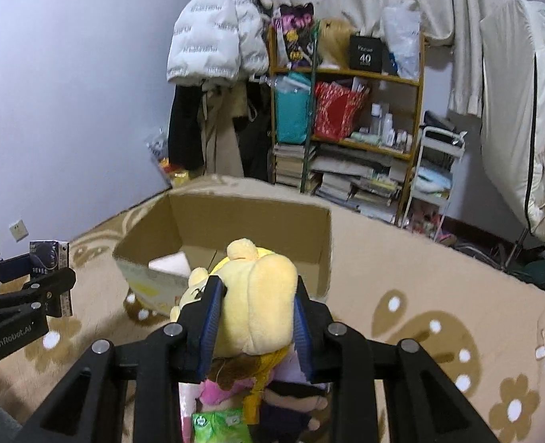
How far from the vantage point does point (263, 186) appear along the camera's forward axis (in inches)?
25.79

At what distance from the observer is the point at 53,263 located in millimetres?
137

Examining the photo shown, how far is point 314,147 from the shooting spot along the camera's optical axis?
1152 millimetres

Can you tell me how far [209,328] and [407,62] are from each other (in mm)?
1089

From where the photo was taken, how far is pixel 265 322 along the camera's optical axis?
0.343 feet

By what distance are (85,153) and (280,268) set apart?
1.266 meters

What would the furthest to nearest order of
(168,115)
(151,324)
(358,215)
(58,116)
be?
(168,115), (58,116), (358,215), (151,324)

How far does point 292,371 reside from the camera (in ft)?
0.679

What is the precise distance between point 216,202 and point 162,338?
28.7cm

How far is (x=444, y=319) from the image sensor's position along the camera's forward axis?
0.930 ft

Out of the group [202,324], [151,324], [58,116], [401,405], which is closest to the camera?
[401,405]

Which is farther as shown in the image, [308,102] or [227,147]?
[227,147]

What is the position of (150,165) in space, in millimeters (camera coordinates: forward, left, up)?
(1249, 689, 321)

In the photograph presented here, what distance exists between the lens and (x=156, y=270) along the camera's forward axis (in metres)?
0.229

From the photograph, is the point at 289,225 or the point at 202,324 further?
the point at 289,225

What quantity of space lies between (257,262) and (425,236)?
45.81 inches

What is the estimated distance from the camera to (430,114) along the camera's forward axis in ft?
2.548

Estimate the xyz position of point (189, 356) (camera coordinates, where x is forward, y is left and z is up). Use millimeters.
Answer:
(66, 25, -43)

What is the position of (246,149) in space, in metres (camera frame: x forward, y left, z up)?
(1.281, 0.139, 0.386)

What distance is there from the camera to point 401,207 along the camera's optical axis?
1020mm

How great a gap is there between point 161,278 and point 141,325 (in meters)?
0.117

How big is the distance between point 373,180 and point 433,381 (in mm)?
1117

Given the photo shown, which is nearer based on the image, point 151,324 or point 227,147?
point 151,324
